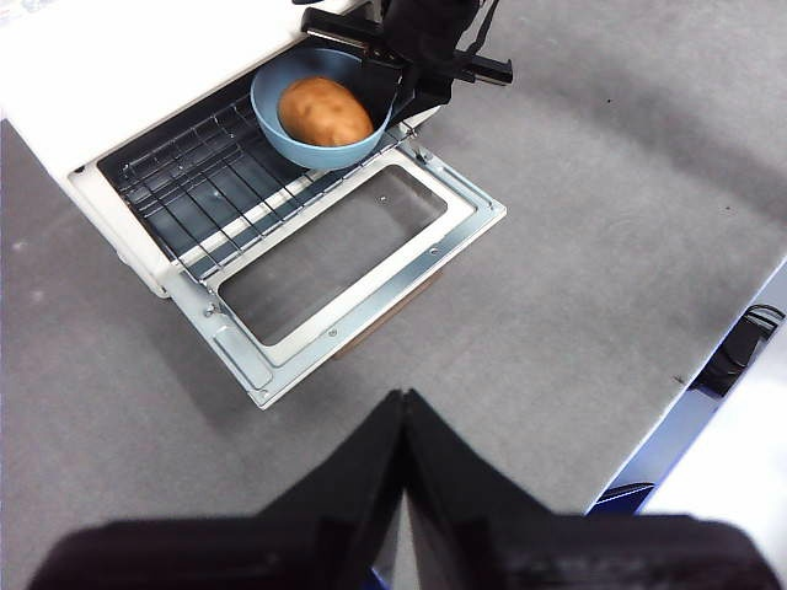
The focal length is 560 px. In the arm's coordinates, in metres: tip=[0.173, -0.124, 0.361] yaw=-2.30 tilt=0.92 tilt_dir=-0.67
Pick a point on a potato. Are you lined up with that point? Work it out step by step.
Potato: at (321, 113)
Where the gripper would land, going straight down: (440, 586)
Error right in the image ≈ -0.084 m
Error up in the image ≈ 0.345 m
Image right, in the arm's axes = (cos(yaw), sin(yaw)) = (cos(-2.30), sin(-2.30)) = (-0.666, -0.746)
Image up, in the arm's axes = (-sin(yaw), cos(yaw)) = (0.746, -0.666)
Move = error right * image right + error up * image up = -0.084 * (-0.666, -0.746) + 0.345 * (0.746, -0.666) = (0.313, -0.167) m
New position = tip + move = (0.173, -0.124) + (0.313, -0.167) = (0.486, -0.291) m
Distance to move = sqrt(0.313^2 + (-0.167)^2) = 0.355 m
Lined up (within 0.02 m)? 0.355 >= 0.02, so no
